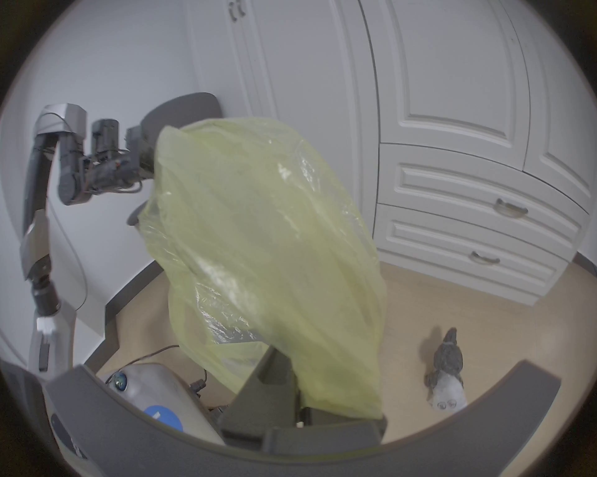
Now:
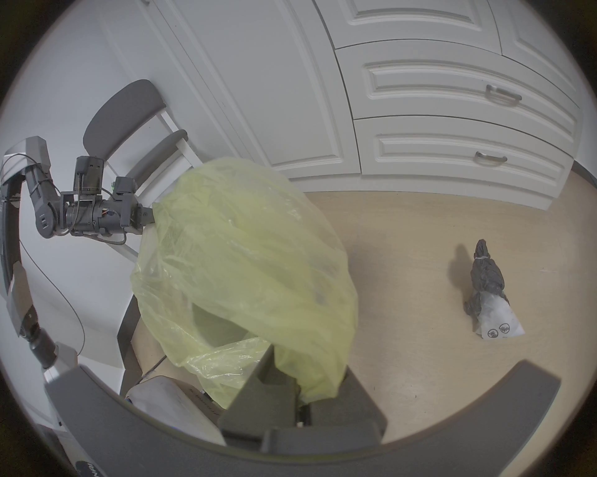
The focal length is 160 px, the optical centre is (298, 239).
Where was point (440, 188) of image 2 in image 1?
[435, 273]
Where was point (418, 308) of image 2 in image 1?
[385, 370]
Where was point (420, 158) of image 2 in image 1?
[423, 246]
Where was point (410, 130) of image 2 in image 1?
[420, 223]
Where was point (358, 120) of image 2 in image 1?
[381, 205]
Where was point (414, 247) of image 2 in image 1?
[397, 320]
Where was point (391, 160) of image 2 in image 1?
[399, 241]
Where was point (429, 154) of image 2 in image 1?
[431, 245]
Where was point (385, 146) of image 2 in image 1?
[397, 230]
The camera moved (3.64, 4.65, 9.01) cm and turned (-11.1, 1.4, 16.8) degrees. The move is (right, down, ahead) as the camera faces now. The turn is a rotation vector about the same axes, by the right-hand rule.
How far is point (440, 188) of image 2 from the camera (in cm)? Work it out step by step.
In image 1: (435, 273)
Lens distortion: too large to triangulate
Depth: about 40.4 cm
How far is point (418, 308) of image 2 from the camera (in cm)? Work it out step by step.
In image 1: (385, 370)
Lens distortion: too large to triangulate
Depth: about 29.0 cm
